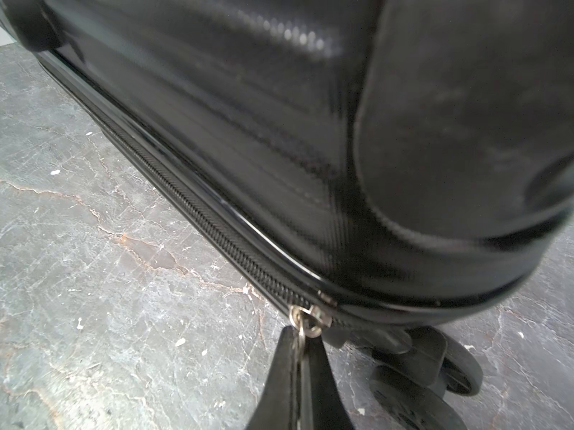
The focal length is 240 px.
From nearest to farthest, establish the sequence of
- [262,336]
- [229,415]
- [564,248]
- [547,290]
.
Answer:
[229,415] < [262,336] < [547,290] < [564,248]

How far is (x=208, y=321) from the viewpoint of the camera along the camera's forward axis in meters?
0.189

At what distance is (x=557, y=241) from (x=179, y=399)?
36.6 centimetres

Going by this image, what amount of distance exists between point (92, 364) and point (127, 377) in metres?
0.027

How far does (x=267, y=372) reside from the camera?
17.1 cm

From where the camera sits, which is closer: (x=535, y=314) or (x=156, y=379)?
(x=156, y=379)

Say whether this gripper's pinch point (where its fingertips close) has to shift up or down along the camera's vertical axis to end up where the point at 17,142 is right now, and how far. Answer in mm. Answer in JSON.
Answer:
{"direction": "up", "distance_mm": 127}

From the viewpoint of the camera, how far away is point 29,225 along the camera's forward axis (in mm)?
232

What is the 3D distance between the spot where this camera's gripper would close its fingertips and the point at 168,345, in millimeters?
130

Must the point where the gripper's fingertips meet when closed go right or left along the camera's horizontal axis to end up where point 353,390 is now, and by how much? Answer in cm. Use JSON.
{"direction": "right", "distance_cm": 4.1}

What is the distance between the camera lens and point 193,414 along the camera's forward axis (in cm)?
16.0

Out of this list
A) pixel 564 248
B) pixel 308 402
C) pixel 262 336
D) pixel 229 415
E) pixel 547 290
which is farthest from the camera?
pixel 564 248

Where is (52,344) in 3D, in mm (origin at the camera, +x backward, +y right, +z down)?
(-181, -165, 85)

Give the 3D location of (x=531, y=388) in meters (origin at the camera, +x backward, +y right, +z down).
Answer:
(-0.167, 0.176, 0.116)

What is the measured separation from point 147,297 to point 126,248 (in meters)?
0.052

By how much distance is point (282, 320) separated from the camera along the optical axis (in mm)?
188

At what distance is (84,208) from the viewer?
0.244 metres

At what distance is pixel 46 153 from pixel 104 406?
0.266 meters

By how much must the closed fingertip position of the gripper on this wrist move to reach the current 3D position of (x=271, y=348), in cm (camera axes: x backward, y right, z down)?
(-8.3, -1.6, 4.2)

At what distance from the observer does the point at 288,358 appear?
78 mm

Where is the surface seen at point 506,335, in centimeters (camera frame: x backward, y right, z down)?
(-18.5, 17.5, 9.0)

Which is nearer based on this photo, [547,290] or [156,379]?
[156,379]

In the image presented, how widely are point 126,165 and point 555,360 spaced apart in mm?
426

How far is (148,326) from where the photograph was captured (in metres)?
0.187

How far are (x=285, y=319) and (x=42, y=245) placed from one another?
22.0cm

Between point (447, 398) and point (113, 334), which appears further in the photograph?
point (113, 334)

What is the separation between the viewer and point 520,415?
15.9 centimetres
